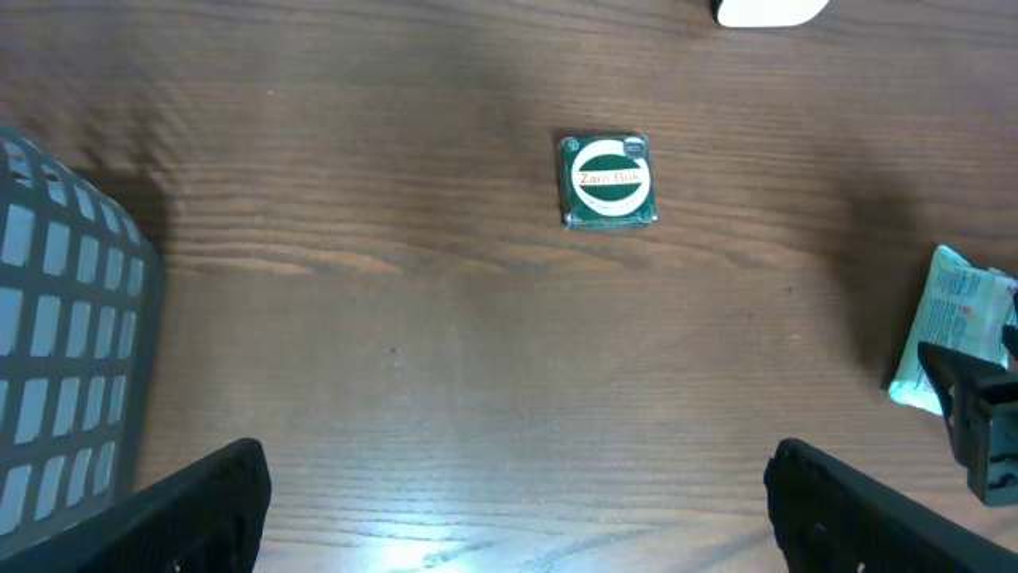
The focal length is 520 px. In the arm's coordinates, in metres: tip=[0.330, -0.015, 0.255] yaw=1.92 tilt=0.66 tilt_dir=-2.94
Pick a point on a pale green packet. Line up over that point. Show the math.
Pale green packet: at (966, 307)
Where the gripper would land: (468, 410)
Offset right in the image ~ 0.358 m
Offset up in the image ~ 0.075 m
Image right, in the arm's axes = (cos(yaw), sin(yaw)) = (cos(1.92), sin(1.92)) = (-0.342, 0.940)
Image up, in the arm's axes = (-sin(yaw), cos(yaw)) = (-0.940, -0.342)
Move = offset right * image right + offset up * image up = 0.358 * (-0.342, 0.940) + 0.075 * (-0.940, -0.342) = (-0.193, 0.311) m
Goal = tip + move = (0.330, -0.015) + (-0.193, 0.311) = (0.137, 0.296) m
Distance to move = sqrt((-0.193)**2 + 0.311**2) = 0.366 m
Lined up before the move (within 0.02 m)? 0.366 >= 0.02, so no
